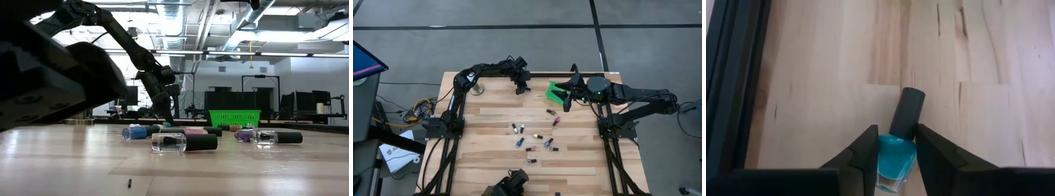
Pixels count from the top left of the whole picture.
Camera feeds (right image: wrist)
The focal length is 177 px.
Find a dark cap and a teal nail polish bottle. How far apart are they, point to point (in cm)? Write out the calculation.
Dark cap: at (906, 111), depth ≈ 9.7 cm
Teal nail polish bottle: at (896, 157), depth ≈ 9.0 cm
Gap across the image ≈ 2.4 cm
Depth gap = 9.7 − 9.0 = 0.7 cm
Straight-line distance = √(gap across the image² + depth gap²) = √(2.4² + 0.7²) = 2.5 cm
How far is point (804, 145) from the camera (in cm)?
10.3
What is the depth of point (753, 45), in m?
0.105
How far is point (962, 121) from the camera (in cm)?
11.8
